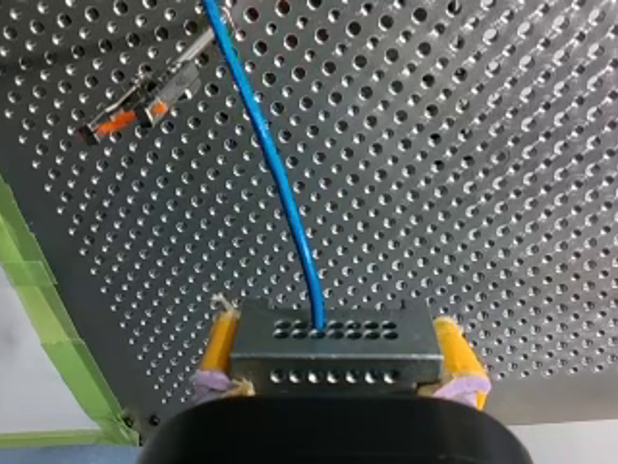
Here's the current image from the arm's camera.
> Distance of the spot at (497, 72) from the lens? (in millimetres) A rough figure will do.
363 mm
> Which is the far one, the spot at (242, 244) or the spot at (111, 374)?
the spot at (111, 374)
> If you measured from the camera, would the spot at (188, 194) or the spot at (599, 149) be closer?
the spot at (599, 149)
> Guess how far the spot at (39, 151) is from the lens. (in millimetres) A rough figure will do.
439 mm
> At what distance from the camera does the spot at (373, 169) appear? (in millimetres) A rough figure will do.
409 mm
